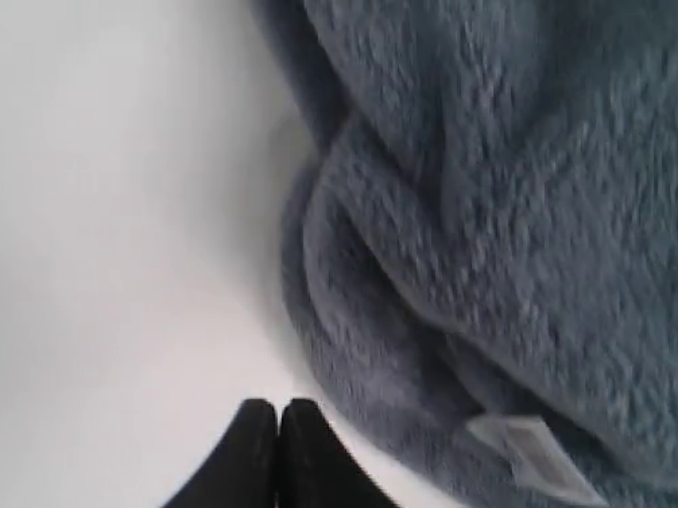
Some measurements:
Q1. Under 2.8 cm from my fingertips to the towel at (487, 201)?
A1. No.

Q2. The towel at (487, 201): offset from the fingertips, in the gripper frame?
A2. Right by 4.2 cm; up by 4.5 cm; forward by 3.1 cm.

